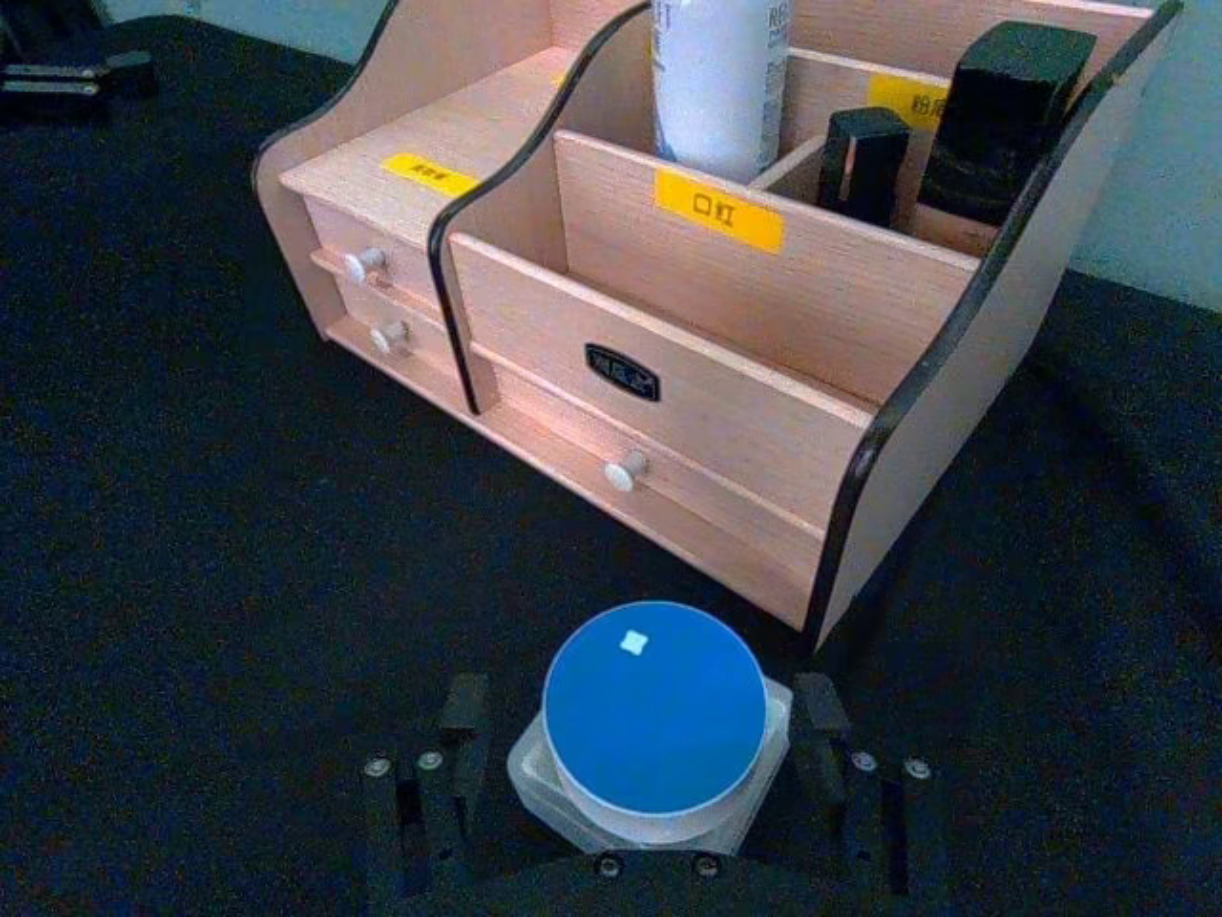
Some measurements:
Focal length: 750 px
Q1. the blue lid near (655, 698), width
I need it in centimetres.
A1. The blue lid near (655, 698): about 4.9 cm.

